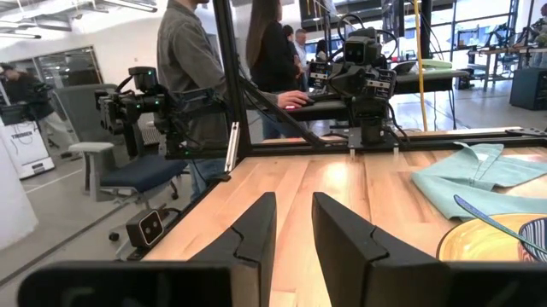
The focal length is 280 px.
depth at point <258, 165> - 30.1 inches.
point <186, 80> observed depth - 40.2 inches.
point <408, 62> camera distance - 42.5 inches.
direct distance point <132, 41>–point <186, 80> - 198.2 inches.
depth of point <132, 41> - 201.7 inches.
point <467, 190> to point <267, 114> straight line - 21.4 inches.
further back: point <467, 190> or point <267, 114> - Point <267, 114>.
point <208, 139> depth - 38.8 inches.
